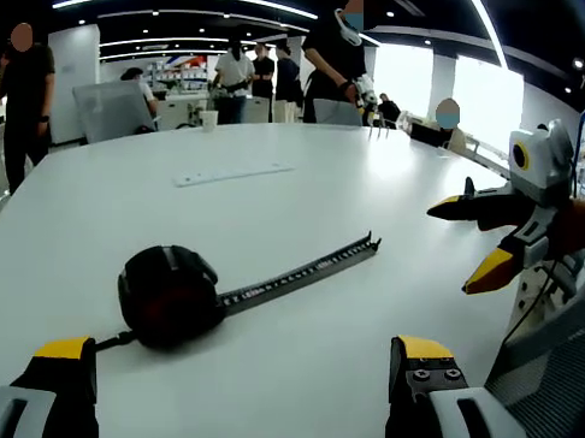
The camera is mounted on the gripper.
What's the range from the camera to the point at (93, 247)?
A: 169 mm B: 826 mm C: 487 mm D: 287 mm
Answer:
D
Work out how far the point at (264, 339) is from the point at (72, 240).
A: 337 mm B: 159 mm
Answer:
A
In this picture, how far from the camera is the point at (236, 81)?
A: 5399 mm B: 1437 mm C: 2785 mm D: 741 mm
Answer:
C
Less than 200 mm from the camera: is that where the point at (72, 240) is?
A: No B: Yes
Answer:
A
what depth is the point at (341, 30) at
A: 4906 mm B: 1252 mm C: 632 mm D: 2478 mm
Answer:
B
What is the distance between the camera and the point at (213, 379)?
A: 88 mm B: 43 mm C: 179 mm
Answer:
C
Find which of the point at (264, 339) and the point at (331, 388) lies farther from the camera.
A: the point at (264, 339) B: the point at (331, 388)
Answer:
A
